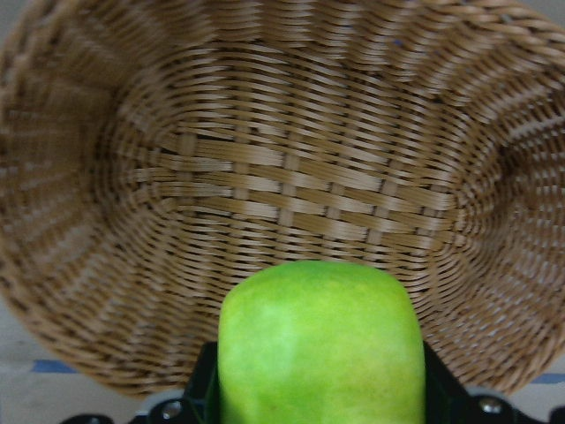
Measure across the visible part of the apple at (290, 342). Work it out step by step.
True size ≈ 7.0 cm
Opposite edges: (218, 342), (422, 342)
Apparent size = 422 - 218 = 204 px
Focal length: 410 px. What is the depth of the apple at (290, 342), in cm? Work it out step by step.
Depth = focal length * true size / apparent size = 410 * 7.0 / 204 = 14.1 cm
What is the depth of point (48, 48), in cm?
17.4
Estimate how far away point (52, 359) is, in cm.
27.5
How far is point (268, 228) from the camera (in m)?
0.264
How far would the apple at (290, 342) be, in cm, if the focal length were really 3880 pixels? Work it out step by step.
Depth = focal length * true size / apparent size = 3880 * 7.0 / 204 = 133.1 cm
